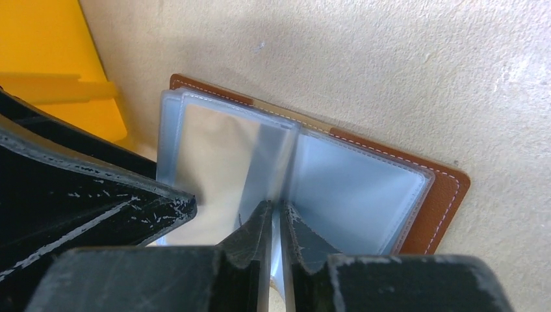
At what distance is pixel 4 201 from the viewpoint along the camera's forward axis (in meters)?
0.086

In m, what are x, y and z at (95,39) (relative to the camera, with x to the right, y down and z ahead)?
(-0.129, -0.084, 0.195)

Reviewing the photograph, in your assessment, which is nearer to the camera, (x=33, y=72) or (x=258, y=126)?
(x=258, y=126)

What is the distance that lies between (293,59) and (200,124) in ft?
0.175

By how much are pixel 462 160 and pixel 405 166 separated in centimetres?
2.1

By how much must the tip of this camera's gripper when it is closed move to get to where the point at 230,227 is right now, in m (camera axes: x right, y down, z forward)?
(-0.025, 0.010, 0.002)

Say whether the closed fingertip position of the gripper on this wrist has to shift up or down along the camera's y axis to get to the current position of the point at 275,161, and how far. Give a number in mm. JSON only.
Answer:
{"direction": "up", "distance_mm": 25}

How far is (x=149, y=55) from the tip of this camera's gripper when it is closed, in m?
0.124

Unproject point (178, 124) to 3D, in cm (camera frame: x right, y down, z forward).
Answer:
(-4.9, -1.7, 13.5)

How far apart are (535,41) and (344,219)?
0.094m

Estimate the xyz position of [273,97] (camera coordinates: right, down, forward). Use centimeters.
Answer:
(-0.4, -3.2, 14.2)

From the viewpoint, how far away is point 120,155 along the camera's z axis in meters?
0.146

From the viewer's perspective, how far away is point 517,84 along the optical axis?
97 millimetres

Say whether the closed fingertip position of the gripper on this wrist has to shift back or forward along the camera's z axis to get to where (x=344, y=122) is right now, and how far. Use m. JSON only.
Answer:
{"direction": "back", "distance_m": 0.020}

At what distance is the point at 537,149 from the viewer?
99 mm

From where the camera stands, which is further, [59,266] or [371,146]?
[371,146]

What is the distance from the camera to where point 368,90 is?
0.394 ft

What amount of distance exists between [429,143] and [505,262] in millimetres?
56

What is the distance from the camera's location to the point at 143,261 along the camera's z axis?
3.2cm

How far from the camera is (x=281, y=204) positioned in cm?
13.6

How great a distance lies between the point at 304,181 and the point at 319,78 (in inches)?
1.88

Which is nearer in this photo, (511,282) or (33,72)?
(511,282)

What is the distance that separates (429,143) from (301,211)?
64mm

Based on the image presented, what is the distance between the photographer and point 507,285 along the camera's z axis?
0.371 feet

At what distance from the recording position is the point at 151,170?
159 millimetres

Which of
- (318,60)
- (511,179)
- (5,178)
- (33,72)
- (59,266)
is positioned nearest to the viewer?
(59,266)

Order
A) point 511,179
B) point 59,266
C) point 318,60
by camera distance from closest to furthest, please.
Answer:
point 59,266 < point 511,179 < point 318,60
